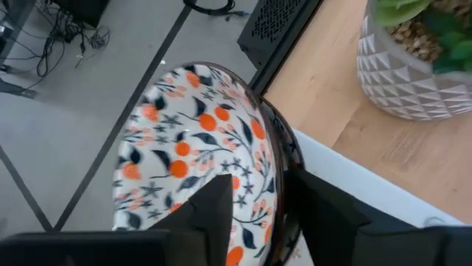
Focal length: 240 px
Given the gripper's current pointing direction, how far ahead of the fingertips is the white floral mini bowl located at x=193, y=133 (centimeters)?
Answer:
~4.4 centimeters
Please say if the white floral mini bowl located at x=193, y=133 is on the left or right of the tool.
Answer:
Left
